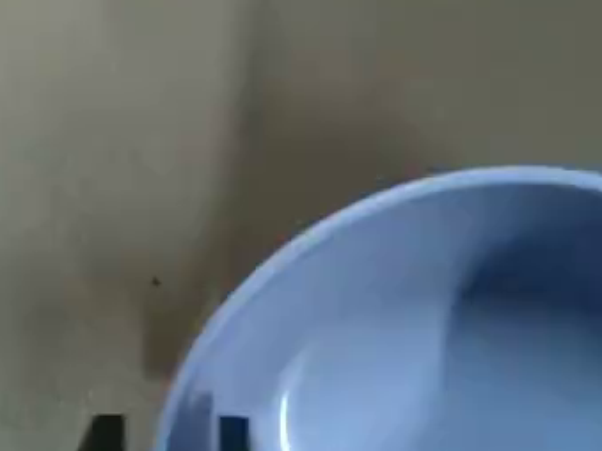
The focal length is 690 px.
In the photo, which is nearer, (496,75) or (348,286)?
(348,286)

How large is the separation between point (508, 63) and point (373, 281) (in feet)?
0.22

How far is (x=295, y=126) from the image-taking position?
0.582 feet

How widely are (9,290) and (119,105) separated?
0.06 metres

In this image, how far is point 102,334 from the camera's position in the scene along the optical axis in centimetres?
17.9

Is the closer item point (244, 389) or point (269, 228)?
point (244, 389)

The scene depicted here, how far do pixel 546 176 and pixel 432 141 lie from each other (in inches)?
1.92

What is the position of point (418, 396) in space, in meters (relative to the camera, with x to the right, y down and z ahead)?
(0.028, 0.042, 0.174)

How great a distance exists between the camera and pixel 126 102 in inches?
6.73

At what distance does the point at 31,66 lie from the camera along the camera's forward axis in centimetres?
16.7

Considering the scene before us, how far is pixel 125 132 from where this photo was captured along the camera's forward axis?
17.2 cm

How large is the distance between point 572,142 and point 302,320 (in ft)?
0.28

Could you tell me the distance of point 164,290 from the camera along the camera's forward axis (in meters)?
0.18

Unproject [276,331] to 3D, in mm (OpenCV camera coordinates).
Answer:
(-6, 24, 158)

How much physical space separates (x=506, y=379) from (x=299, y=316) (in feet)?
0.18

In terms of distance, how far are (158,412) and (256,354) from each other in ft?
0.15

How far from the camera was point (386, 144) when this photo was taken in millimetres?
181

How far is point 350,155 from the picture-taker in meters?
0.18

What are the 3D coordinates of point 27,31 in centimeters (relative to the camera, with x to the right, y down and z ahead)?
(-6.8, -4.9, 16.5)

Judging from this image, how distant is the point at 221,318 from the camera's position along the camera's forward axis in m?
0.14
